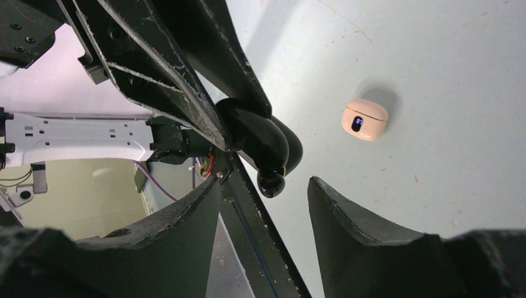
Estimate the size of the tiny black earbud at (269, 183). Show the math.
True span ≈ 1.4 cm
Edges: (257, 183), (285, 183)
Apparent span = 285 − 257 = 28 px
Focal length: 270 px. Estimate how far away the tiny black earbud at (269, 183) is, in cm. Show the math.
Distance = focal length × true span ÷ apparent span = 270 × 1.4 ÷ 28 = 13.5 cm
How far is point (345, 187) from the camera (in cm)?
36.0
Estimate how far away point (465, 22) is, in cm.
25.3
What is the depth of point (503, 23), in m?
0.233
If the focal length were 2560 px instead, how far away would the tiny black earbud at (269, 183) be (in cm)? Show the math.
Distance = focal length × true span ÷ apparent span = 2560 × 1.4 ÷ 28 = 128.0 cm
